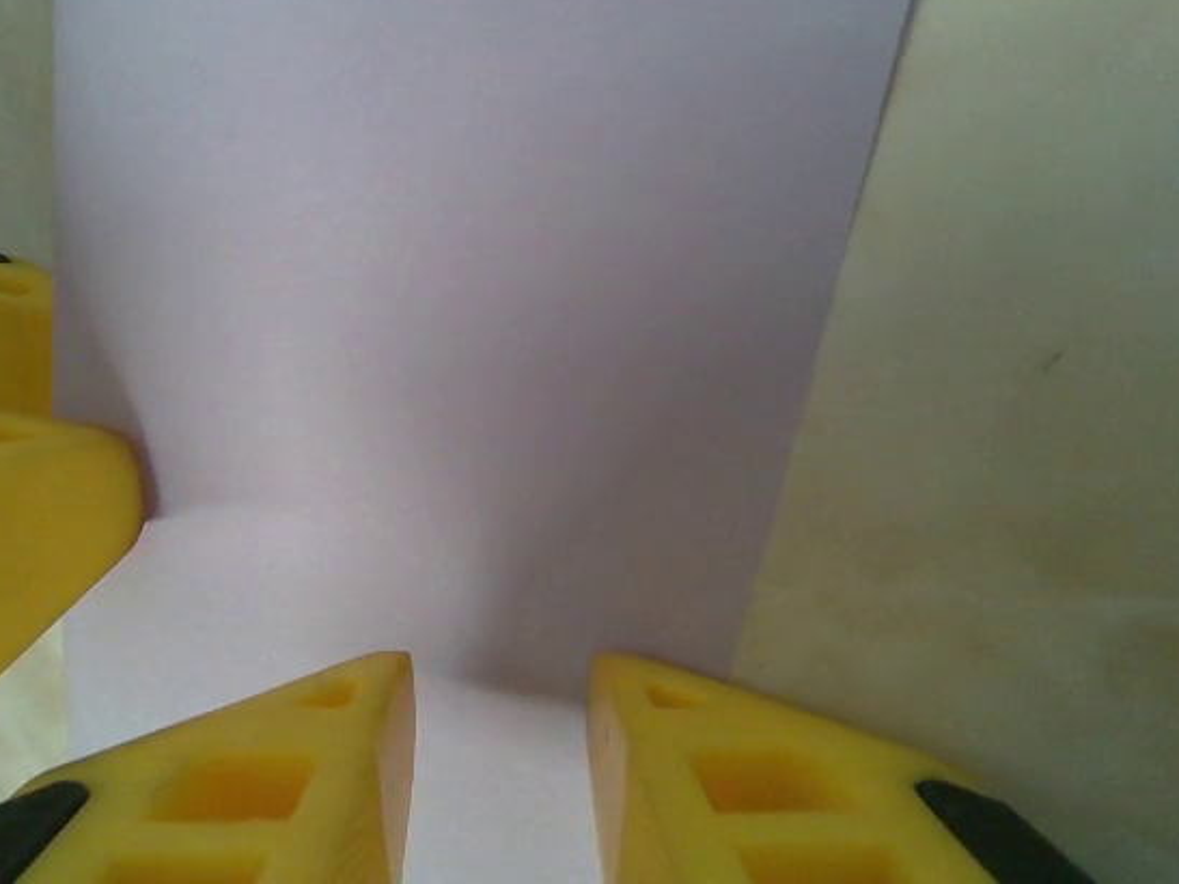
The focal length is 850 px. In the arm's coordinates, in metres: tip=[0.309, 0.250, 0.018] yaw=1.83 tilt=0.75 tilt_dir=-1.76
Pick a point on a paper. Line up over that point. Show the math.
Paper: pixel (464, 156)
Going straight down, the gripper lands at: (545, 670)
Offset right in the image ≈ -0.010 m
Offset up in the image ≈ 0.060 m
Image right, in the arm's axes = (cos(yaw), sin(yaw)) = (cos(1.83), sin(1.83)) = (-0.256, 0.967)
Image up, in the arm's axes = (-sin(yaw), cos(yaw)) = (-0.967, -0.256)
Move = offset right × image right + offset up × image up = -0.010 × (-0.256, 0.967) + 0.060 × (-0.967, -0.256) = (-0.055, -0.025) m
New position = tip + move = (0.309, 0.250) + (-0.055, -0.025) = (0.254, 0.225) m
Length of the move = √((-0.055)² + (-0.025)²) = 0.060 m
Lined up to begin with (within 0.02 m)? 0.060 ≥ 0.02, so no
